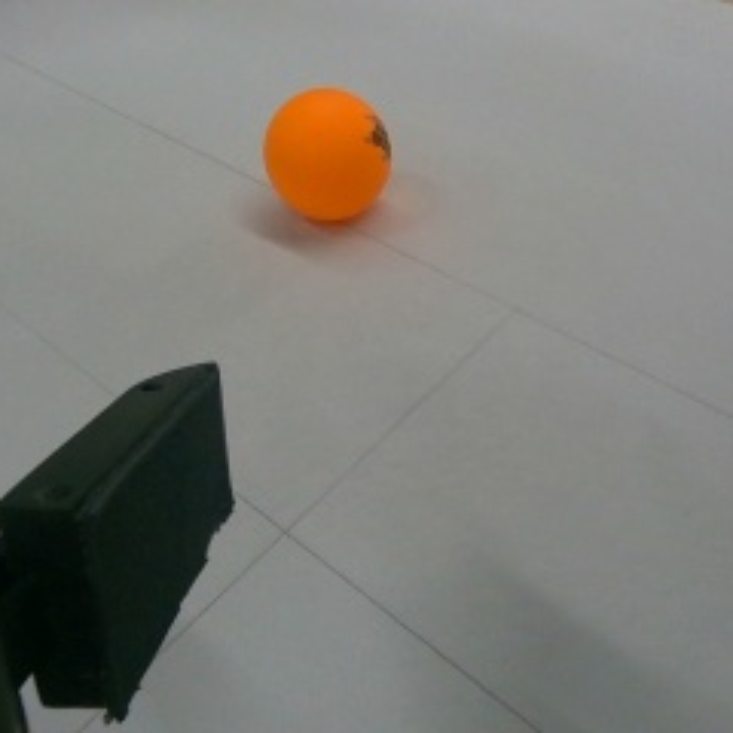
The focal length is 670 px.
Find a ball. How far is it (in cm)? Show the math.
Pixel: (328, 154)
Endpoints: (326, 87), (326, 224)
Size in pixels = 224 - 87 = 137 px
True size ≈ 4.1 cm
Depth = focal length × true size / size in pixels = 670 × 4.1 / 137 = 20.1 cm
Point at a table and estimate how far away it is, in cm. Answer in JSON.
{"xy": [703, 230], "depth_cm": 22.5}
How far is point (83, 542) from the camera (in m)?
0.062
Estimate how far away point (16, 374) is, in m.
0.173
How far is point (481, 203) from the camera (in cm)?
23.2
